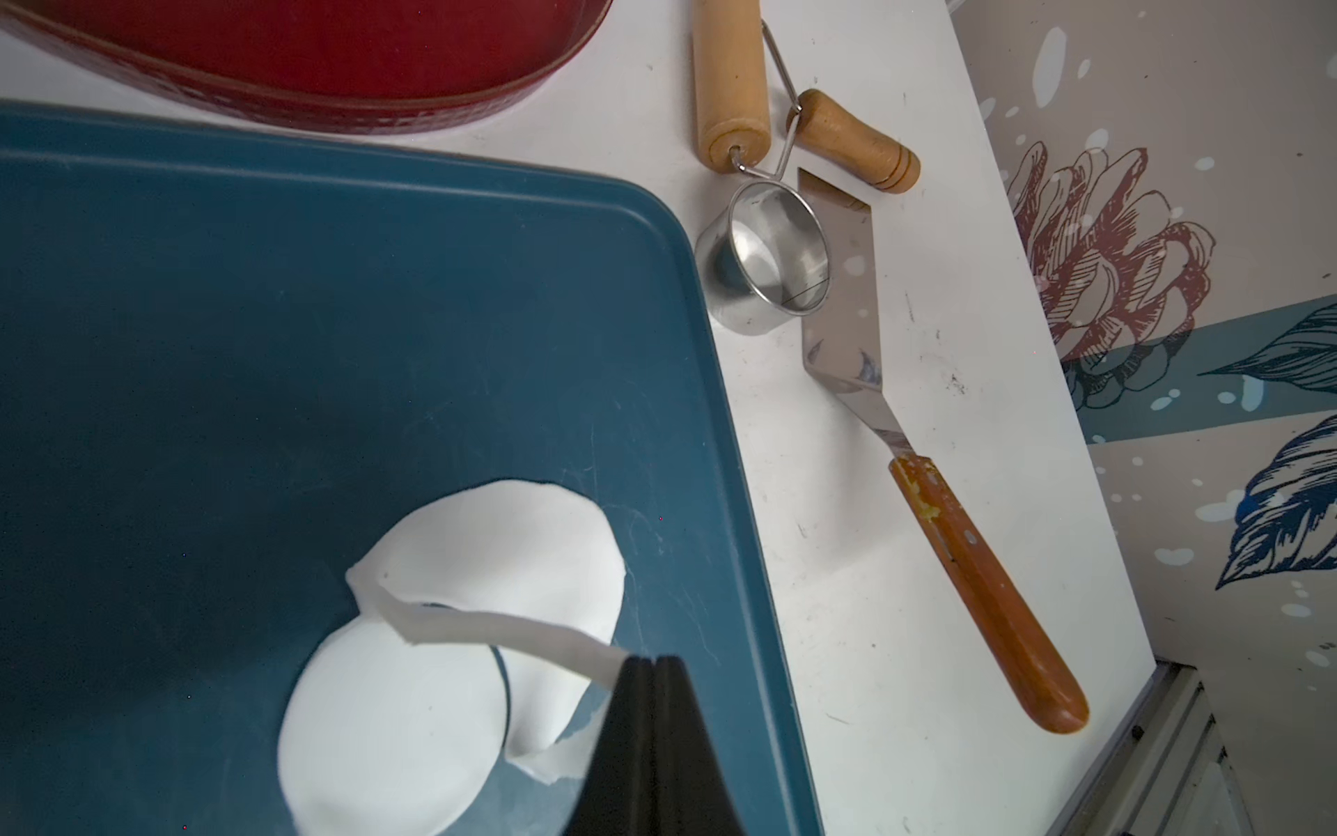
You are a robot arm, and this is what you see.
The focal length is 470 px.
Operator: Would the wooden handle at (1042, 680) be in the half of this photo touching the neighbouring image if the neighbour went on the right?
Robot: yes
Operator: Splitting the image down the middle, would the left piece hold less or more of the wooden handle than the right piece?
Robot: less
